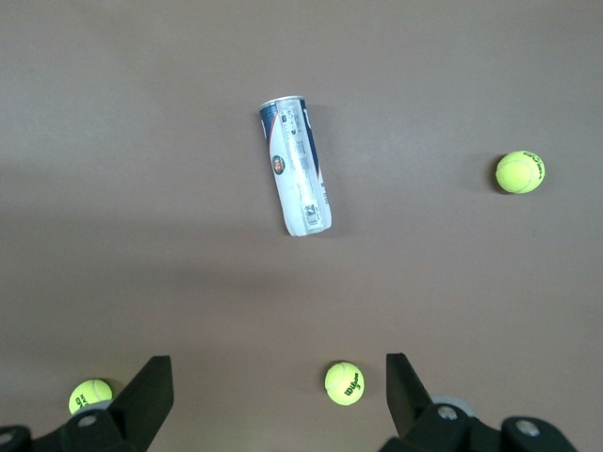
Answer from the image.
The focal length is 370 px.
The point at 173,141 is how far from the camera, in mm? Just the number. 622
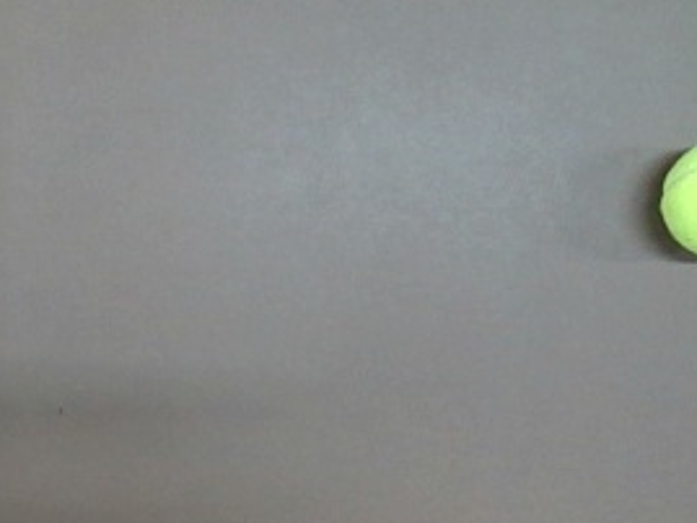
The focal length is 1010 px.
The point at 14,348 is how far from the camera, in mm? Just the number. 586
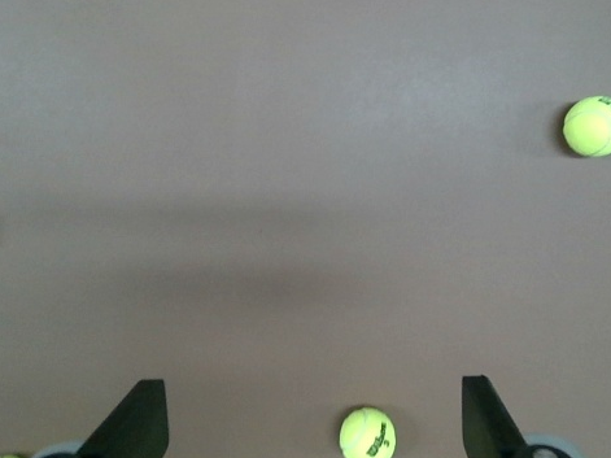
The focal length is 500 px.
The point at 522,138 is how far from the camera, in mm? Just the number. 565
